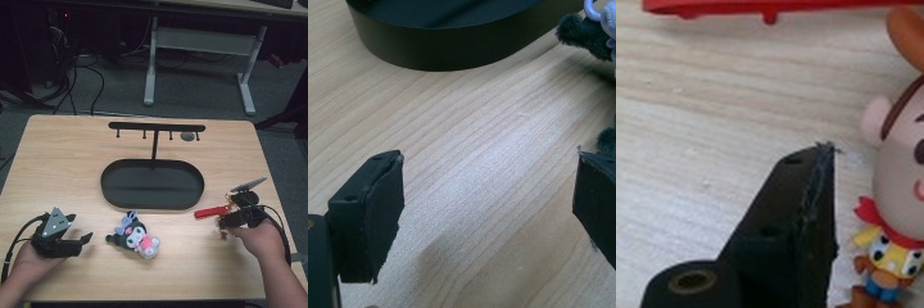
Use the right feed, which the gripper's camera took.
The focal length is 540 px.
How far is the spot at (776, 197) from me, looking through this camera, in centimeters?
I'd say 8.4 centimeters.
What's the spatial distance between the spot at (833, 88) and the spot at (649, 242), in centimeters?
Around 6.1 centimeters.
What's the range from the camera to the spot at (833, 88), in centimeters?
I'd say 12.9 centimeters.
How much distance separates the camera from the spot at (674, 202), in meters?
About 0.144 meters from the camera.
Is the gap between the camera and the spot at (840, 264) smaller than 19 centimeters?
Yep
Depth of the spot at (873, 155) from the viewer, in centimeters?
I'd estimate 12.6 centimeters.
